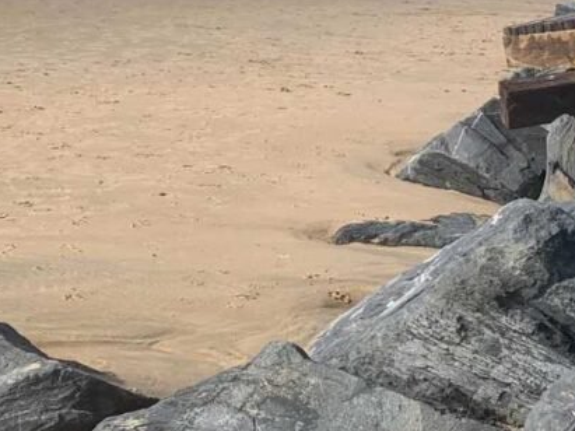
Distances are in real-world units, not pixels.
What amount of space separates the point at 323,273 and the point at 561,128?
6.70ft

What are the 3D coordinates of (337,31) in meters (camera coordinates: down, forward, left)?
(-3.17, 21.55, -0.88)

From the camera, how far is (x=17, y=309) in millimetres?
6049

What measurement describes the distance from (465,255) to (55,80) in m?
10.3

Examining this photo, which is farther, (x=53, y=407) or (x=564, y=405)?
(x=53, y=407)

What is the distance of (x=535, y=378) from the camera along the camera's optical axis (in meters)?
3.81

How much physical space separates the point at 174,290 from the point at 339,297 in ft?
2.76

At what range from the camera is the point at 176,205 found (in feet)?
26.4

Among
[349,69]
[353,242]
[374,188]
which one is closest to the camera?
[353,242]

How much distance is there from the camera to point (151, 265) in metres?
6.70

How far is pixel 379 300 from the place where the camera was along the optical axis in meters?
4.70

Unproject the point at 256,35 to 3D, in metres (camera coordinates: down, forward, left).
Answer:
(-2.80, 19.77, 0.45)

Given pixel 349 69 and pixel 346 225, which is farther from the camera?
pixel 349 69

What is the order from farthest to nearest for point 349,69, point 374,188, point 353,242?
point 349,69, point 374,188, point 353,242

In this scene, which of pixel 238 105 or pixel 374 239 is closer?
pixel 374 239

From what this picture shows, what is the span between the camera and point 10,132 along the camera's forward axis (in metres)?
10.6

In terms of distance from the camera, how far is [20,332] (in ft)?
18.9

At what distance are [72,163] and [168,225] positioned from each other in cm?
207

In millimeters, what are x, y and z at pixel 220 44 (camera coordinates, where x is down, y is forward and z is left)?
(-2431, 18082, 914)

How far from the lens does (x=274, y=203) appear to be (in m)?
8.17

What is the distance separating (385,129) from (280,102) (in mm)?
1570

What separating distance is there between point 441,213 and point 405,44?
11.9 meters

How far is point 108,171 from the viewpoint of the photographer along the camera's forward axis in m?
9.10
